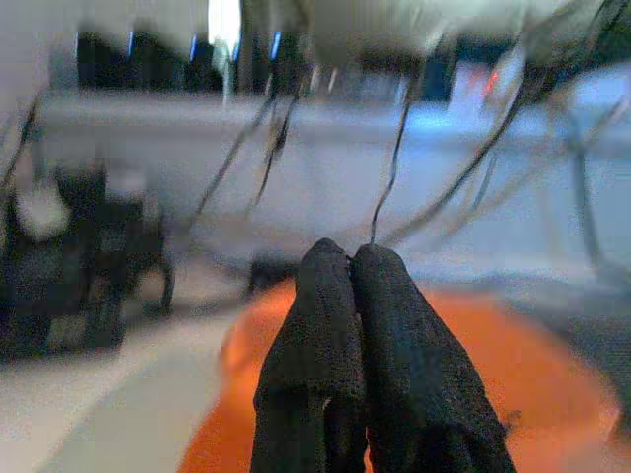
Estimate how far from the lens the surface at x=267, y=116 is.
It's roughly 54.6 cm from the lens.
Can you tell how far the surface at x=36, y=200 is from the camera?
It's 46.1 cm away.
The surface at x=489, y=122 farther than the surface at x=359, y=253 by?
The surface at x=489, y=122 is 39.9 cm farther back.
